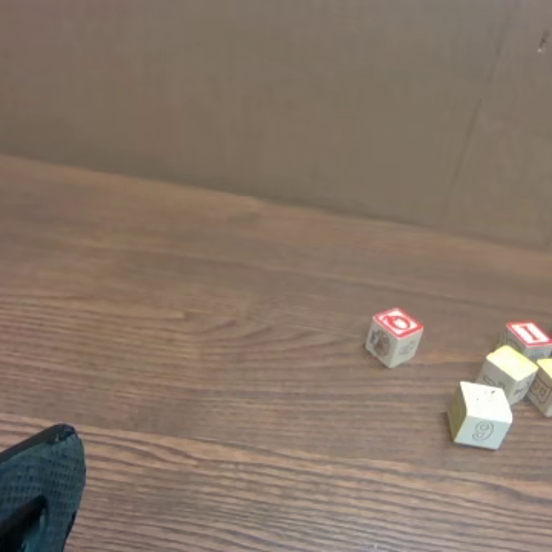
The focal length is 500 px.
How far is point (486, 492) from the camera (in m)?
0.300
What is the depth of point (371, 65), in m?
0.532
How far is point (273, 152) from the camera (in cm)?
58.3
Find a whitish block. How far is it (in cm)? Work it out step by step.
Location: (479, 413)
Endpoints: (450, 410), (510, 421)
Size in the image = sqrt((510 - 450)**2 + (421 - 410)**2) = 61 px
True size ~ 3.9 cm
Depth = focal length * true size / size in the image = 500 * 3.9 / 61 = 32.0 cm
